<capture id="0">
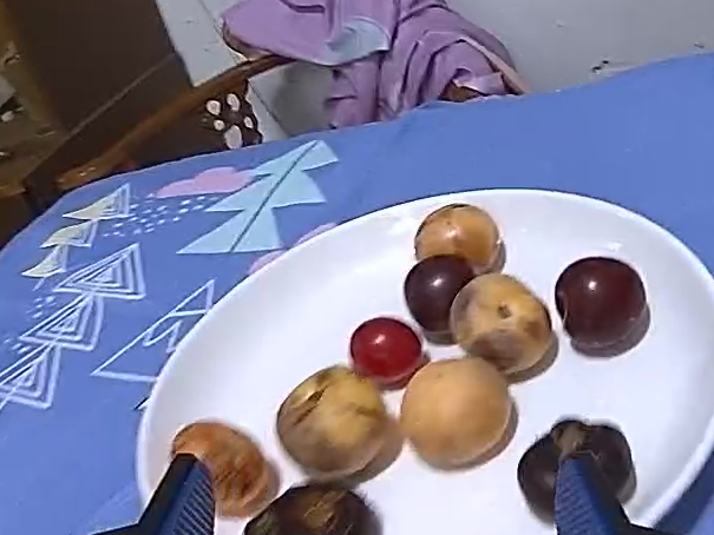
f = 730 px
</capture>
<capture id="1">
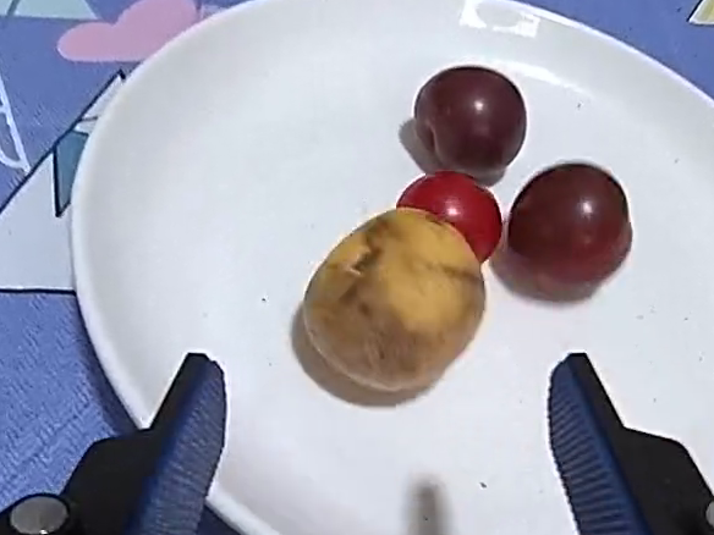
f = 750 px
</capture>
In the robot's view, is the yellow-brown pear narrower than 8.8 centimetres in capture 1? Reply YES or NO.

YES.

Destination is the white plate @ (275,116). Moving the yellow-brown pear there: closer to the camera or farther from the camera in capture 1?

Farther.

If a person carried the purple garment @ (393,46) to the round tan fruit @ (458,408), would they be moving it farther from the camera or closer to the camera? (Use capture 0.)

Closer.

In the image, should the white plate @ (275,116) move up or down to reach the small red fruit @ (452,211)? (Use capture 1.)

Down.

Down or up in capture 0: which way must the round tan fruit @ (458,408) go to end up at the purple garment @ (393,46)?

Up.

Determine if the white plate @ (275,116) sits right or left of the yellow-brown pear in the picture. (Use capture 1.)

Left.

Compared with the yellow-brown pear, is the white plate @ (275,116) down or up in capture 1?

Up.

